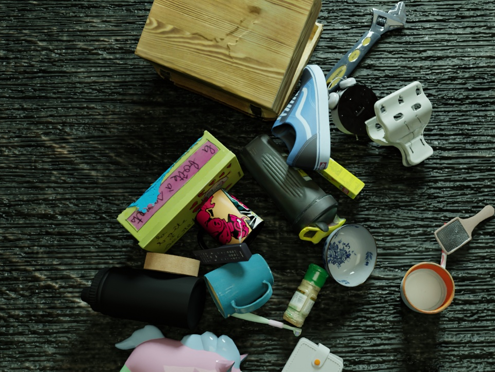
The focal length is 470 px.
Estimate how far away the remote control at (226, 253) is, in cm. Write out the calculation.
Opposite edges: (195, 258), (250, 250)
Actual span across the view ≈ 9.7 cm
Span in the image = √((250 − 195)² + (258 − 250)²) = 56 px
Depth = focal length × actual span / span in the image = 470 × 9.7 / 56 = 81.4 cm
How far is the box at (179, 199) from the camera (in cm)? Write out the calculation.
Opposite edges: (136, 239), (229, 150)
Actual span across the view ≈ 23.2 cm
Span in the image = √((229 − 136)² + (239 − 150)²) = 129 px
Depth = focal length × actual span / span in the image = 470 × 23.2 / 129 = 84.5 cm
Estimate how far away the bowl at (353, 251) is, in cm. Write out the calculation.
Opposite edges: (350, 223), (350, 286)
Actual span across the view ≈ 11.3 cm
Span in the image = 286 − 223 = 63 px
Depth = focal length × actual span / span in the image = 470 × 11.3 / 63 = 84.3 cm
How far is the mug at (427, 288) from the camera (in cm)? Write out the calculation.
Opposite edges: (400, 287), (454, 287)
Actual span across the view ≈ 9.3 cm
Span in the image = 454 − 400 = 54 px
Depth = focal length × actual span / span in the image = 470 × 9.3 / 54 = 80.9 cm
